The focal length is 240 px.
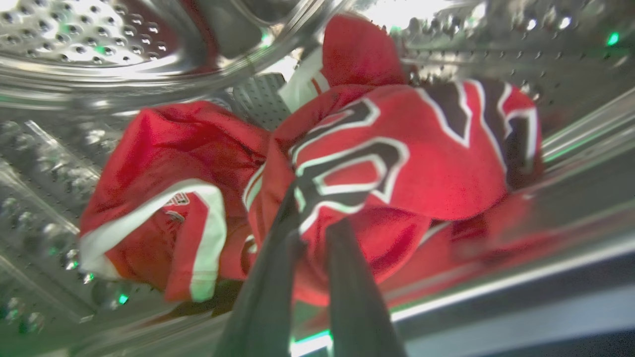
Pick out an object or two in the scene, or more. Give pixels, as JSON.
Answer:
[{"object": "drum", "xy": [75, 29]}, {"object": "clothes", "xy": [397, 163]}]

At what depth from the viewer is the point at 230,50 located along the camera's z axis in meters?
0.29

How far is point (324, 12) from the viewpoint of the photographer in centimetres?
28.7

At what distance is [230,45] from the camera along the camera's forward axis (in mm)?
288
